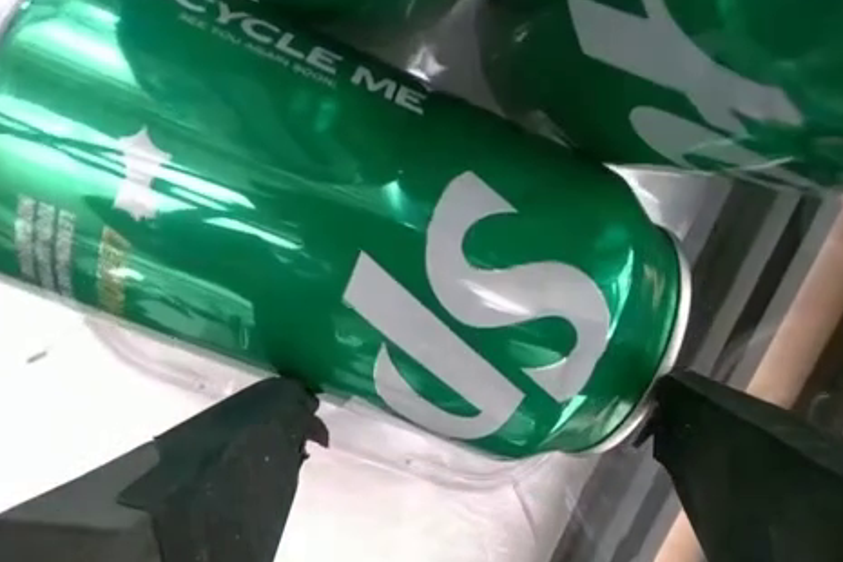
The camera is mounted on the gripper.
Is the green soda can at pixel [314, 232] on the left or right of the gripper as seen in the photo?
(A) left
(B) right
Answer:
A
